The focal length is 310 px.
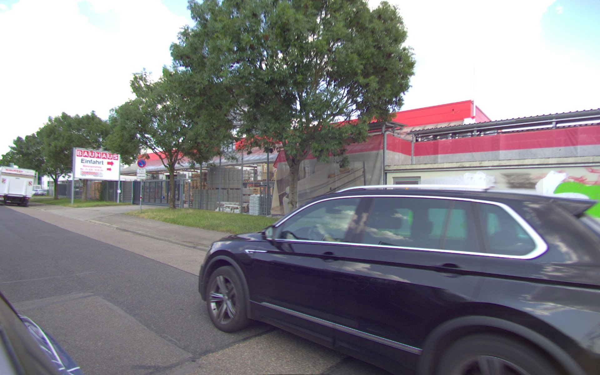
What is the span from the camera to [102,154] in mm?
32497

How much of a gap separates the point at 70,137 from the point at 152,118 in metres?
19.2

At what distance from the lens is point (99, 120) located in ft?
109

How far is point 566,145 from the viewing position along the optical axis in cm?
1198

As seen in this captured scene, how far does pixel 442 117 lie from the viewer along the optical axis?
26126 mm

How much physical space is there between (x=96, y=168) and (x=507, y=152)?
34.9 metres

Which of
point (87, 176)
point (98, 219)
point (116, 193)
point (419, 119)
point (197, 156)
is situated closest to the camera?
point (98, 219)

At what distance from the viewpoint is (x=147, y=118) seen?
17725mm

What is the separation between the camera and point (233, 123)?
13.6m

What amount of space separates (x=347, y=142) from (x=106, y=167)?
31.2 metres

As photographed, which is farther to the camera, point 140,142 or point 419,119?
point 419,119

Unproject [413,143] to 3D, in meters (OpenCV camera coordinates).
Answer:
(6.01, -2.12, 15.87)

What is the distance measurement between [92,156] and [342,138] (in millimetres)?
31238

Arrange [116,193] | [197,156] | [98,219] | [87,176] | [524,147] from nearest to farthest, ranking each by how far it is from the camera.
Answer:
[524,147] < [98,219] < [197,156] < [87,176] < [116,193]

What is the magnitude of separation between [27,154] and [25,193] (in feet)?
55.4

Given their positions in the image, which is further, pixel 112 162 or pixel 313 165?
pixel 112 162

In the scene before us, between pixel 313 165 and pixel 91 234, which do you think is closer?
pixel 91 234

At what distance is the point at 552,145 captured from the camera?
40.2 feet

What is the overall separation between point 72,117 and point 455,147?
3575 centimetres

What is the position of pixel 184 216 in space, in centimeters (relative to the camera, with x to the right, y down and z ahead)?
(-604, 157, 1694)

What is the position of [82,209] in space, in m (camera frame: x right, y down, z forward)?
(-17.12, 1.82, 25.11)

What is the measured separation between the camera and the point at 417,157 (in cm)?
1575

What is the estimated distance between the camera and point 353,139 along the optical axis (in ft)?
34.3
